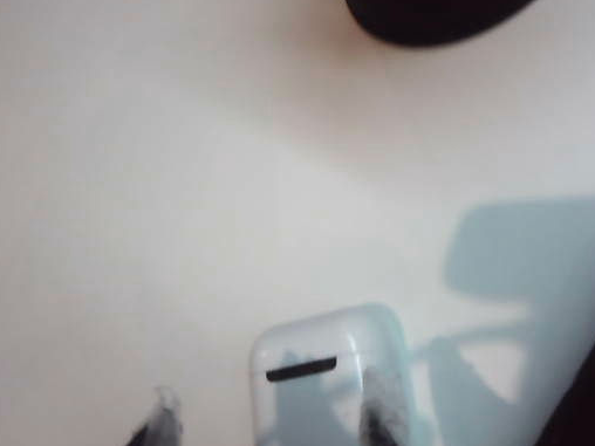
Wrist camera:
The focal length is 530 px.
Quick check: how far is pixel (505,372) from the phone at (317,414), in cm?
approx. 4.8 centimeters
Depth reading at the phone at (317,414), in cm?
approx. 13.4 centimeters
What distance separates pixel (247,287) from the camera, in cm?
approx. 18.3 centimeters
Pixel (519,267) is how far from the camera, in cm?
approx. 13.7 centimeters
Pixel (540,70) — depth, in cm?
approx. 14.8 centimeters
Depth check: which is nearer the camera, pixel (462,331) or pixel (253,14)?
pixel (462,331)
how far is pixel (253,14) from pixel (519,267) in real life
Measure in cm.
approx. 14.9 centimeters
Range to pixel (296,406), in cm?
approx. 13.8 centimeters
